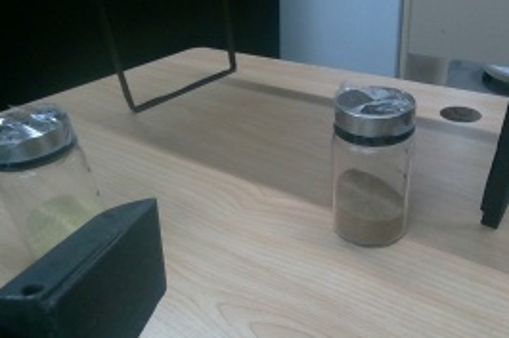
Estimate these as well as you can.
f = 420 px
Compared to 0.03 metres, is the jar at (x=374, y=117) wider?
a. No
b. Yes
-> b. Yes
From the jar at (x=374, y=117), how far is the metal lid at (x=25, y=136)?
a. 0.491 metres
b. 0.234 metres
-> b. 0.234 metres
From end to end, how long is the jar at (x=374, y=117)?
a. 0.192 metres
b. 0.124 metres
-> b. 0.124 metres
